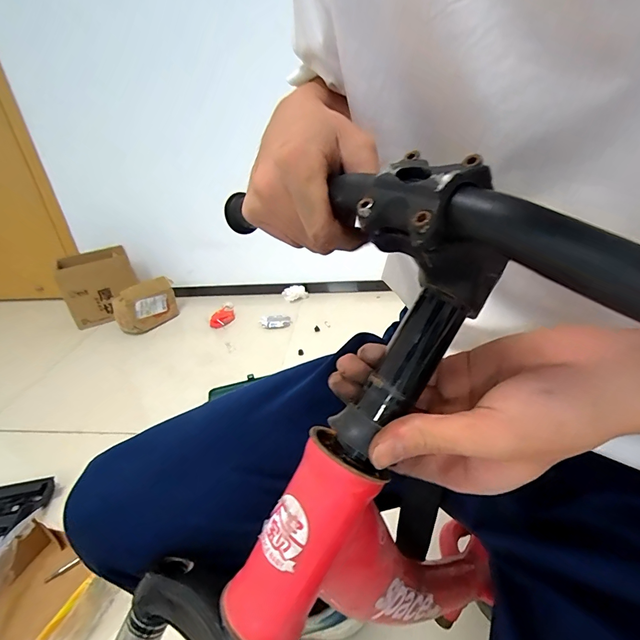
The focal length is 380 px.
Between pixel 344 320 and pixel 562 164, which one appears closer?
pixel 562 164

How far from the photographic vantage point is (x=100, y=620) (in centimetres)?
59.2

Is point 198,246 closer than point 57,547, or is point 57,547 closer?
point 57,547

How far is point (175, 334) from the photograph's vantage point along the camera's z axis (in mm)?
1414

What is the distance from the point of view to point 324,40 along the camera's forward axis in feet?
0.883

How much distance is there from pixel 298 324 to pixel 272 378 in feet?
3.397

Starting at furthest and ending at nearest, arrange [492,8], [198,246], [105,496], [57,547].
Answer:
[198,246] > [57,547] > [105,496] > [492,8]

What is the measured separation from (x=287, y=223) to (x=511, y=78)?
135 mm

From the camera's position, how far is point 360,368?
0.691 feet

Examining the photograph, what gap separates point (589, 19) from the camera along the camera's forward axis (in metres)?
0.155

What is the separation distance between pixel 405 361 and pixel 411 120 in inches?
6.28

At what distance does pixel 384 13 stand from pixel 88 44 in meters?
0.574

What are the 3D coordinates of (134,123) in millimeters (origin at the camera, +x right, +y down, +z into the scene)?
(-538, -571, 1105)

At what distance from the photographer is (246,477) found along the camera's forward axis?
0.276m

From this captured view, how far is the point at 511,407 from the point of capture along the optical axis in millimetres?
171

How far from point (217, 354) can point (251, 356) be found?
0.409ft

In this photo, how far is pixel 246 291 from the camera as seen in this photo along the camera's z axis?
1596 mm

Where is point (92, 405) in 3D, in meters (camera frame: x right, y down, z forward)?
(-0.611, 0.228, 1.022)

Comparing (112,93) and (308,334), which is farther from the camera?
(308,334)

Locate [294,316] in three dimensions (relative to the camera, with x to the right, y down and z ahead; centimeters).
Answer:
(-9.7, -1.4, 143.7)

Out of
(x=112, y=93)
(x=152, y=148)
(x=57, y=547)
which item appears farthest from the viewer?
(x=152, y=148)

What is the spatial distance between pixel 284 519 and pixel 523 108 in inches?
9.30

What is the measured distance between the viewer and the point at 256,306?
1.513 metres
